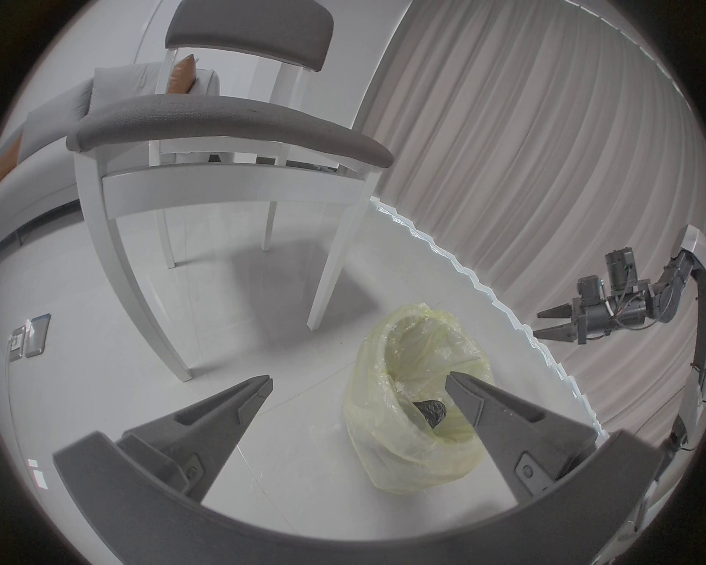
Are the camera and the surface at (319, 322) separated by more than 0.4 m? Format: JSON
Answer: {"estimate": true}
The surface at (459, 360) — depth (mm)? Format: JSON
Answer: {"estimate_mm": 329}
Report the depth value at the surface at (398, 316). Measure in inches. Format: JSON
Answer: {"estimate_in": 11.9}
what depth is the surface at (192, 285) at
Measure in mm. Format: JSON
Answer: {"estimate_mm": 445}
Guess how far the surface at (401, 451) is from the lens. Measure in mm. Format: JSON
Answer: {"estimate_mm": 177}
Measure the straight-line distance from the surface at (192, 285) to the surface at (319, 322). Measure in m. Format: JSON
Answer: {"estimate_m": 0.390}
